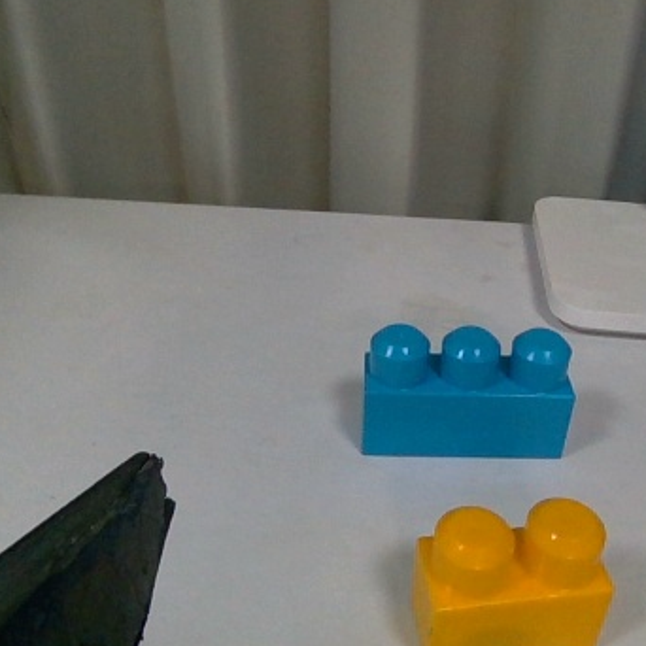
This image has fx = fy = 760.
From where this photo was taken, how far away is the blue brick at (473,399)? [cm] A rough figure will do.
34 cm
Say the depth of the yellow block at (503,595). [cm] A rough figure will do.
25 cm
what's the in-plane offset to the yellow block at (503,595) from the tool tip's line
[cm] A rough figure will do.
2 cm right, 13 cm down
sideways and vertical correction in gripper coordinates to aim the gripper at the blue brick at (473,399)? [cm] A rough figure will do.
2 cm right, 12 cm down
